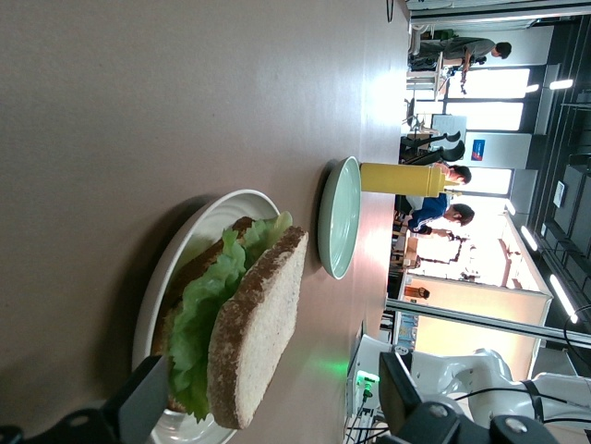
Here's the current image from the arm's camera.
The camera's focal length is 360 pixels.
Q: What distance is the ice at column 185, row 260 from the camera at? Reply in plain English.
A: I don't see the ice anywhere in the frame.
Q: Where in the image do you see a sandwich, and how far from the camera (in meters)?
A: column 248, row 323, 0.20 metres
